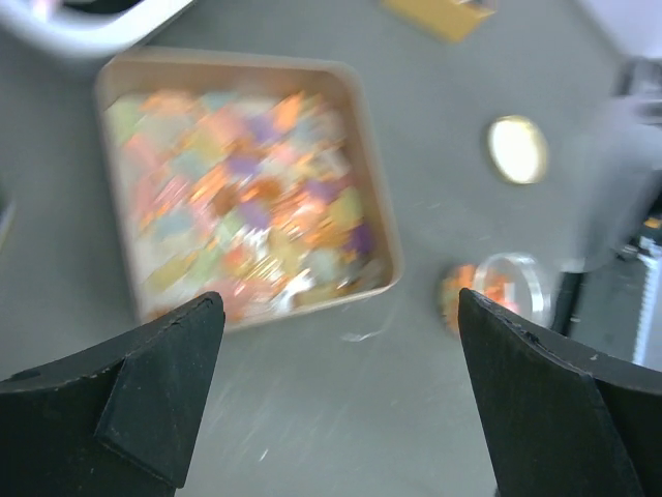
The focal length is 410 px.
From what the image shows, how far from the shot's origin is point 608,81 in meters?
0.644

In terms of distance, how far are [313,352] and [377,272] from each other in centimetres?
8.3

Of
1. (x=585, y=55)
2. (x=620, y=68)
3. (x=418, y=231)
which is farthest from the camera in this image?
(x=620, y=68)

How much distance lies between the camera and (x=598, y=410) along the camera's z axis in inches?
2.65

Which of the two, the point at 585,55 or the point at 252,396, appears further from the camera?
the point at 585,55

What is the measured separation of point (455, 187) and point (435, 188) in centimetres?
2.8

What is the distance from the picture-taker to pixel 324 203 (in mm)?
348

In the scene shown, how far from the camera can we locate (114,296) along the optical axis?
272 mm

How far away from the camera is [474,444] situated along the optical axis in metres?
0.385

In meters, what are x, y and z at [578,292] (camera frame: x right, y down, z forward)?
(0.302, 0.054, 0.499)

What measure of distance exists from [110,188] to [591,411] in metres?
0.305

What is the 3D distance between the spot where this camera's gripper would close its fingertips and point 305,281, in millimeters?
183

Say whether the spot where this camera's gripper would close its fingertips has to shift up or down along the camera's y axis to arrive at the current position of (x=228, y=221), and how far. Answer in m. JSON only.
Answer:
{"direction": "up", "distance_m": 0.041}

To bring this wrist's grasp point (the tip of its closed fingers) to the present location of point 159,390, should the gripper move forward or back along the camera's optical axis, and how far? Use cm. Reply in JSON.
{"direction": "back", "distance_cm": 5.1}

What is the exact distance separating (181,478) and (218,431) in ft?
0.621

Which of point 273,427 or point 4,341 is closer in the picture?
point 4,341

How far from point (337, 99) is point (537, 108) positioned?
0.338 metres

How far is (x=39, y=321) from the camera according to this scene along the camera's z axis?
25.1cm

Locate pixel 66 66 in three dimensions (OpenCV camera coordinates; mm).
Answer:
(-188, -127, 279)

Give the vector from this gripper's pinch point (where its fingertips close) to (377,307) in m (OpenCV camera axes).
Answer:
(0.036, 0.033, 0.216)

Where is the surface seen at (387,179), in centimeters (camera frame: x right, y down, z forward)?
(5.0, -6.8, 39.9)

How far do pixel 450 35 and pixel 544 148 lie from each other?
19.2 cm

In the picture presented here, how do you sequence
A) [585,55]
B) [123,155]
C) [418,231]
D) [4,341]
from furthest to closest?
[585,55], [418,231], [123,155], [4,341]

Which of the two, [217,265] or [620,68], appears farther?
[620,68]

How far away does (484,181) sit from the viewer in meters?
0.462

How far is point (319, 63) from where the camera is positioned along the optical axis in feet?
1.273

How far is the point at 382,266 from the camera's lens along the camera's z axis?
0.330m
